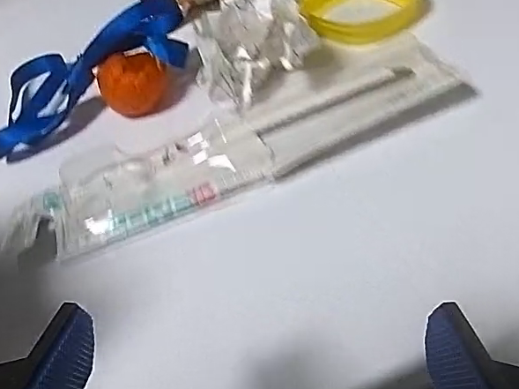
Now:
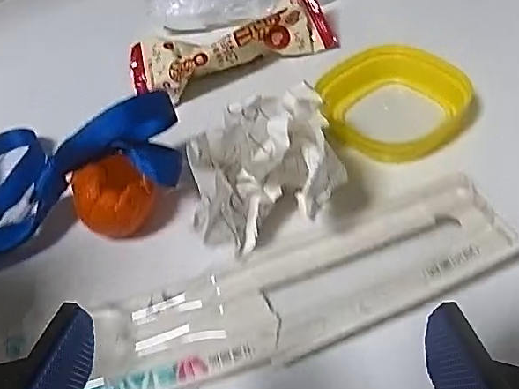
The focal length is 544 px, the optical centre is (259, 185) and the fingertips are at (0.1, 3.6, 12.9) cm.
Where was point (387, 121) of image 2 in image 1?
[354, 16]
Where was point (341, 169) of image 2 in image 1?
[316, 38]
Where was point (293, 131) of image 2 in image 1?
[276, 13]
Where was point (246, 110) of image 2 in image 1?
[237, 2]
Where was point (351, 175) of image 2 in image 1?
[325, 50]
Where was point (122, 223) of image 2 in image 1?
[141, 97]
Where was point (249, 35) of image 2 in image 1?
out of view
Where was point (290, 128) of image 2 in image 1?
[272, 7]
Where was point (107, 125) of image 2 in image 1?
[125, 21]
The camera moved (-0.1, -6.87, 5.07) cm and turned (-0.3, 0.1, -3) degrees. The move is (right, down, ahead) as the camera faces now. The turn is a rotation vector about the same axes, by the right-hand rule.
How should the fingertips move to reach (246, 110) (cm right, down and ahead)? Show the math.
In image 1: (237, 2)
Lens distortion: too large to triangulate
Estimated depth ≈ 22.0 cm
Right of the camera = (x - centre x) × depth / focal length = (246 - 259) × 22.0 / 544 = -0.5 cm
Down from the camera = (y - centre y) × depth / focal length = (110 - 185) × 22.0 / 544 = -3.0 cm
From the fingertips = (right, down, depth) - fingertips = (-0.5, -3.0, 22.0) - (0.1, 3.6, 12.9) = (-0.6, -6.6, 9.1) cm
Between the fingers? no
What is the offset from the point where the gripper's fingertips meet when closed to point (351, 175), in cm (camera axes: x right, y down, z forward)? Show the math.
In image 1: (325, 50)
Lens distortion: small
Corrected for the turn = (325, 50) rotated by (0.3, -0.1, 3) degrees = (331, 51)
Disparity in y = 51 - 175 = -124 px
Pixels from centre = 51 - 185 = -134 px
Depth = (focal length × move down - pixels from centre × move ahead) / disparity = (544 × (-6.87) - (-134) × 5.07) / (-124) = (-3737.28 - (-679.38)) / (-124) = -3057.9 / (-124) = 24.7 cm
Right of the camera = (x - centre x) × depth / focal length = (351 - 259) × 24.7 / 544 = 4.2 cm
Down from the camera = (y - centre y) × depth / focal length = (175 - 185) × 24.7 / 544 = -0.5 cm
From the fingertips = (right, down, depth) - fingertips = (4.2, -0.5, 24.7) - (0.1, 3.6, 12.9) = (4.1, -4.1, 11.8) cm
Between the fingers? no
